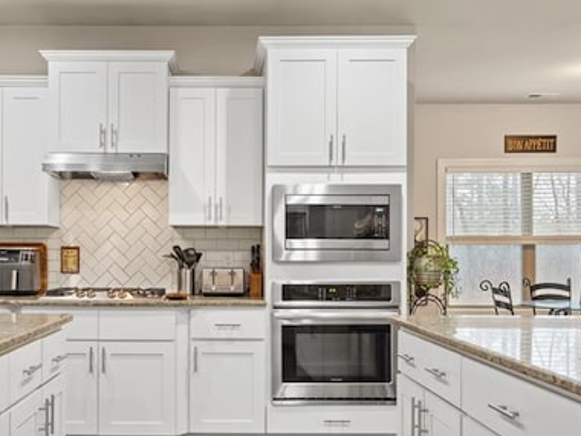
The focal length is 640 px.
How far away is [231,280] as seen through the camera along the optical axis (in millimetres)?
4131

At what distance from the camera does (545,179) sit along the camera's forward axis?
785 cm

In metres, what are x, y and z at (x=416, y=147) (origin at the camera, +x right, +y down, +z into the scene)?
(1.41, -0.79, 7.58)

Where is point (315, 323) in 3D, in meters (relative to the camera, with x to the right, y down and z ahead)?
(0.15, 0.63, 3.82)

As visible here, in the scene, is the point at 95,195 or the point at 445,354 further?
the point at 95,195

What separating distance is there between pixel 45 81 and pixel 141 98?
2.15 ft

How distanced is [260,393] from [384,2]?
259cm

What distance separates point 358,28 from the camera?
183 inches

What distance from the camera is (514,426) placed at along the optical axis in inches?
65.1

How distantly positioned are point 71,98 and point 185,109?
0.72 metres

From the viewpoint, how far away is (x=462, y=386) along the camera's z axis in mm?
1995

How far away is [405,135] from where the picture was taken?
404cm

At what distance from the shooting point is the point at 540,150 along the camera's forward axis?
7.77 metres

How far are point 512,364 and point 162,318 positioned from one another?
97.4 inches

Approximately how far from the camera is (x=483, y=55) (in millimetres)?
5744

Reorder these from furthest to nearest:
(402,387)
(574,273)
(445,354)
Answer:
(574,273)
(402,387)
(445,354)

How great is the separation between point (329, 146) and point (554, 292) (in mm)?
4412

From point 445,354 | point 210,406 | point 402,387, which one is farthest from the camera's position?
point 210,406

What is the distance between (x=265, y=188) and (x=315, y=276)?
62 cm

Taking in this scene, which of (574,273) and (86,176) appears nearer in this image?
(86,176)

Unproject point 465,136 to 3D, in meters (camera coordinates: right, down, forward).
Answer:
(1.99, -0.92, 7.73)

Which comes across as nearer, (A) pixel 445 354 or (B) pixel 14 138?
(A) pixel 445 354

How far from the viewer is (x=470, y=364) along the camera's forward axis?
1.94m
